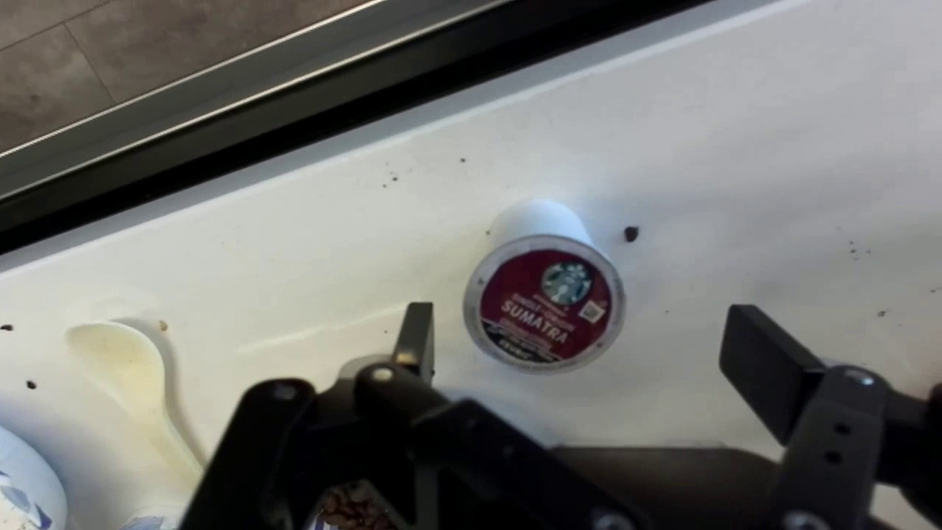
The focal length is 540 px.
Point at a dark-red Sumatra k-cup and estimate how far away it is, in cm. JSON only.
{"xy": [544, 295], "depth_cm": 15.7}
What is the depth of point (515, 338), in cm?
16.5
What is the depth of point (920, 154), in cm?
17.9
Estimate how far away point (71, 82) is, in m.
1.08
